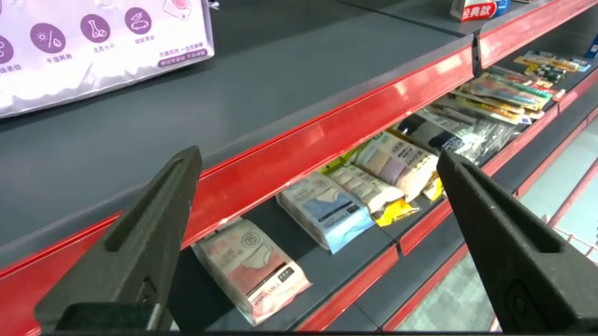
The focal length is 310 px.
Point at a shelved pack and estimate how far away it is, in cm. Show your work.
Position in the image: (258, 275)
Endpoints: (222, 289), (277, 245)
Size in pixels = √((277 - 222)² + (289 - 245)²) = 70 px
Actual size ≈ 12.8 cm
Distance = focal length × actual size / size in pixels = 310 × 12.8 / 70 = 56.7 cm
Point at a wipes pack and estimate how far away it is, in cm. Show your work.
Position in the image: (327, 210)
Endpoints: (305, 229), (344, 190)
Size in pixels = √((344 - 305)² + (229 - 190)²) = 55 px
Actual size ≈ 12.7 cm
Distance = focal length × actual size / size in pixels = 310 × 12.7 / 55 = 71.6 cm
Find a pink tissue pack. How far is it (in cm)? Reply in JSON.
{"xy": [84, 47], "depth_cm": 23.5}
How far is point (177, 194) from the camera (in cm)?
10.4
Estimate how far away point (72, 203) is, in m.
0.180
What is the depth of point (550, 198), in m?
1.436
